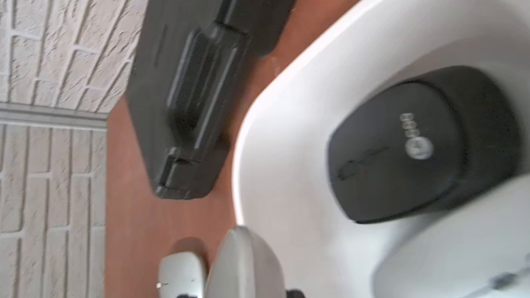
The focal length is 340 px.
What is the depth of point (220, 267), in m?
0.083
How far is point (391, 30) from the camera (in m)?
0.150
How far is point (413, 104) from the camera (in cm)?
15.1
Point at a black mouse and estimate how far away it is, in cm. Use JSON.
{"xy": [427, 144], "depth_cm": 14.5}
